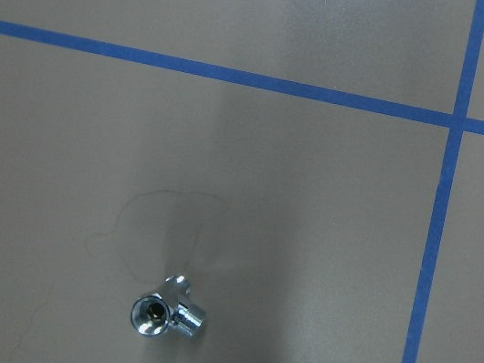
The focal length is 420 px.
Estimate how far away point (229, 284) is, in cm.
31.4
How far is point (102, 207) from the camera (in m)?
0.317
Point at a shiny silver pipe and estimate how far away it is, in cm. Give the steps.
Location: (165, 308)
Opposite edges: (137, 330), (190, 302)
Span in the image = sqrt((190 - 137)^2 + (330 - 302)^2) = 60 px
Real span: about 3.9 cm
Distance from the camera = focal length * real span / span in the image = 420 * 3.9 / 60 = 27.3 cm
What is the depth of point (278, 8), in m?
0.321
